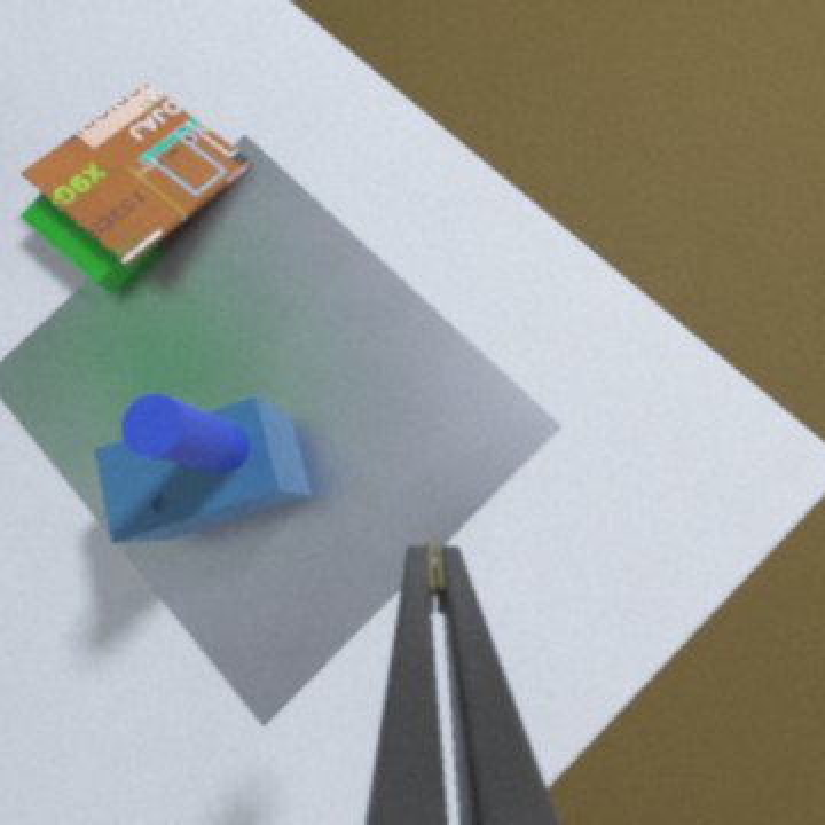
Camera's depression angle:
78°
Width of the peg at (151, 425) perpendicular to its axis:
0.9 in
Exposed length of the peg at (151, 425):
2.6 in
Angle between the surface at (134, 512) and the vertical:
90°
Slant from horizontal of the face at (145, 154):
12°
